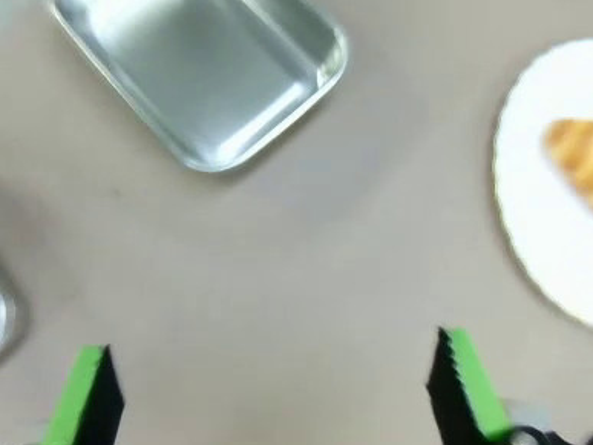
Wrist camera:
What's the z-distance of point (472, 134) from the camera?
[A] 0.38 metres
[B] 0.11 metres
[C] 0.06 metres
[D] 0.21 metres

[A]

What's the z-distance of point (109, 143) from the camera?
[A] 0.36 metres
[B] 0.18 metres

[A]

Determine the distance from point (472, 134) to point (109, 143).
[A] 0.13 metres
[B] 0.49 metres
[C] 0.26 metres

[C]

In this picture, how far from the camera is point (25, 100)?
[A] 0.20 metres
[B] 0.36 metres

[B]

What is the depth separation between point (236, 160) and point (405, 34), the farther of the two?
[A] 0.13 metres
[B] 0.07 metres

[B]

